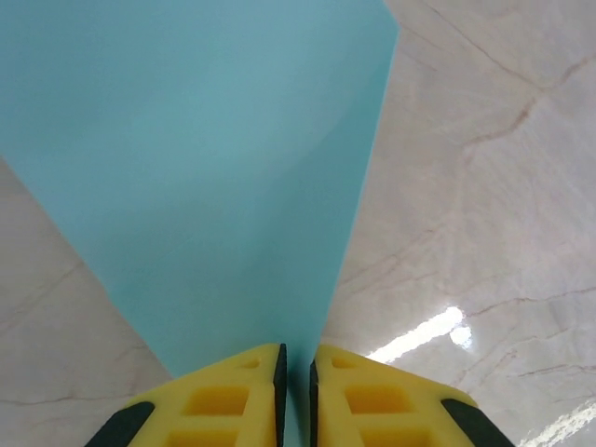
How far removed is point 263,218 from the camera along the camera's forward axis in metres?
0.10

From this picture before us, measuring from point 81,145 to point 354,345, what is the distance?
0.295 feet

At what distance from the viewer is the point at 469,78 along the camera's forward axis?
0.355ft

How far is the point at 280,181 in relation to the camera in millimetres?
99

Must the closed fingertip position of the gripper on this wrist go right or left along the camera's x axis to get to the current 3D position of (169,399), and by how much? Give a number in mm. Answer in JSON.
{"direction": "left", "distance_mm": 22}

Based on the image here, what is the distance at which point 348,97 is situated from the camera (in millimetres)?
102

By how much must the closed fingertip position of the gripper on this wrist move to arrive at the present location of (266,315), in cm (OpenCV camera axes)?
(-0.8, -1.0, 0.7)

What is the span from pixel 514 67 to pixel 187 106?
0.322ft

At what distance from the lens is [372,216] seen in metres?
0.10

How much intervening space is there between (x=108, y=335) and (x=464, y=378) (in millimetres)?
102

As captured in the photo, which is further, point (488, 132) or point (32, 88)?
point (488, 132)

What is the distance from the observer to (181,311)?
0.10 m

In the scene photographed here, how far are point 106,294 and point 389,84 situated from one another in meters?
0.10

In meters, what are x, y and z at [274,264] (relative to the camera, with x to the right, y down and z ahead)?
(-0.005, 0.011, 0.100)

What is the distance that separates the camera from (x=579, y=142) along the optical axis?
115 millimetres

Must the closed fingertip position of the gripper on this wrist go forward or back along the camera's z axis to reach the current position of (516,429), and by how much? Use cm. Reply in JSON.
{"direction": "forward", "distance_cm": 2.0}

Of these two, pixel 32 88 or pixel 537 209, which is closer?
pixel 32 88

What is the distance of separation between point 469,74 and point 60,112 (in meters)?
0.11

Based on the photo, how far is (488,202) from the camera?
11.0 centimetres

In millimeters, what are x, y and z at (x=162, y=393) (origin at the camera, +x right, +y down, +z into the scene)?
(-23, 30, 65)

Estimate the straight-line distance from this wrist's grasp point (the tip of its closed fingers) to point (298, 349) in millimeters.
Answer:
3

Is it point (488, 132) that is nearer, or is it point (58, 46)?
point (58, 46)

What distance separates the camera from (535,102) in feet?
0.37

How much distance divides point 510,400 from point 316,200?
0.09 meters

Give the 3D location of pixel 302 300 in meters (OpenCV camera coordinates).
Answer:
(0.003, 0.021, 0.102)
